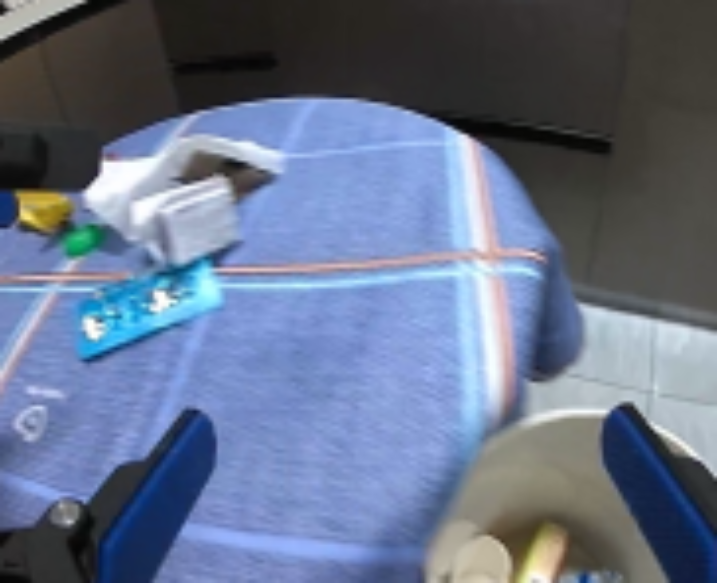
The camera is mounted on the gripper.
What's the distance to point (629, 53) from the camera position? 585mm
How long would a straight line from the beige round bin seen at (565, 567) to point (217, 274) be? 378mm
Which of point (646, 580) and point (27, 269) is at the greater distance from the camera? point (27, 269)
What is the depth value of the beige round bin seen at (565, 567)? 349mm
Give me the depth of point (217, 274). 301mm
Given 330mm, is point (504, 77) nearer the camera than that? nope
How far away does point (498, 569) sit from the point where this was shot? 357mm
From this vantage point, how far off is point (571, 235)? 870mm
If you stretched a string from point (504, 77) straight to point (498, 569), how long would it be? 719mm
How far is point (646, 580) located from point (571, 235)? 707mm
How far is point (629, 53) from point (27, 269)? 821mm
